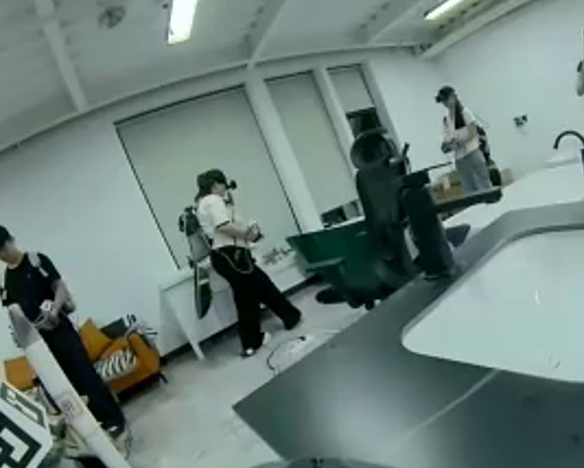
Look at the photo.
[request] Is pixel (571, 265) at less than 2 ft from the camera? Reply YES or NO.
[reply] YES
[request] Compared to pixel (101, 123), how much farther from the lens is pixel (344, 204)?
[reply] 3.6 ft
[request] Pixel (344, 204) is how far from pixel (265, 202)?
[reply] 3.5 ft
